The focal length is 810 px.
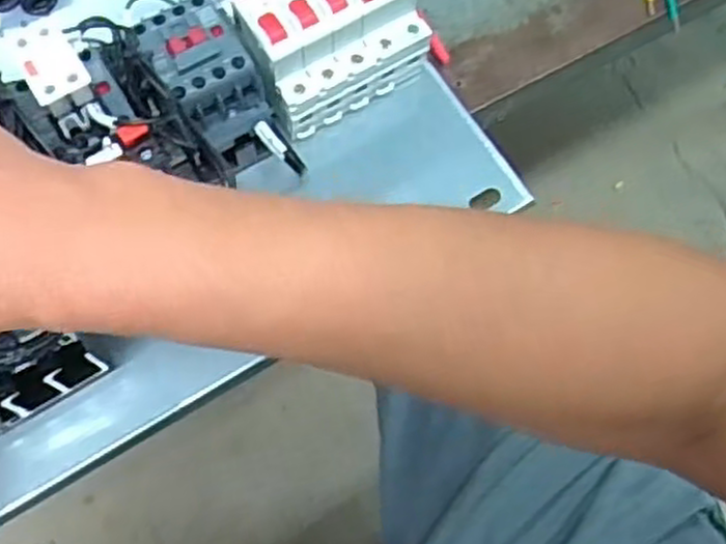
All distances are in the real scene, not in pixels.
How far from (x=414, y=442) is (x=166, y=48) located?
329 millimetres

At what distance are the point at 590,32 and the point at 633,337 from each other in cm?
29.2

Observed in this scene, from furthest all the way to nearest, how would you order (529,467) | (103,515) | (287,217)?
(103,515), (529,467), (287,217)

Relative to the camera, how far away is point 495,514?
0.509m

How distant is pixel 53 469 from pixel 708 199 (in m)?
1.019

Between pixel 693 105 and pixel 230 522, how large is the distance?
2.888 ft

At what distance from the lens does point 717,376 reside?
0.895 ft

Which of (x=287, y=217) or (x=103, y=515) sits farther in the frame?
(x=103, y=515)

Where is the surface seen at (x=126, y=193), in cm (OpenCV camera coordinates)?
(-7.9, -2.7, 27.0)

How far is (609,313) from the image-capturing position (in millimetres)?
279

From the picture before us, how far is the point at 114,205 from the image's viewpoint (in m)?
0.265

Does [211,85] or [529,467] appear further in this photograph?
[529,467]

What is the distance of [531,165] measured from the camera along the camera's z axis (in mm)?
1154

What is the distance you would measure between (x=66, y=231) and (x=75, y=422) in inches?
7.46

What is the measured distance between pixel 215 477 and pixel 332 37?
2.427 feet

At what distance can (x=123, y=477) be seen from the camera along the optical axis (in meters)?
1.018

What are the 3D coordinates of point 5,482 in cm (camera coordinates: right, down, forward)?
(-17.5, 10.3, 40.3)

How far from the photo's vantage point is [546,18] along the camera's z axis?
511mm

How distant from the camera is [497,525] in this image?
503 mm

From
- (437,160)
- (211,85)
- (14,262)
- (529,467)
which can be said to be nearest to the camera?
(14,262)

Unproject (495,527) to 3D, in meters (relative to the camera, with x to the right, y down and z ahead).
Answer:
(0.079, 0.153, 0.504)

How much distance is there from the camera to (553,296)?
0.895ft

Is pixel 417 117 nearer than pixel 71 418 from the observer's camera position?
No
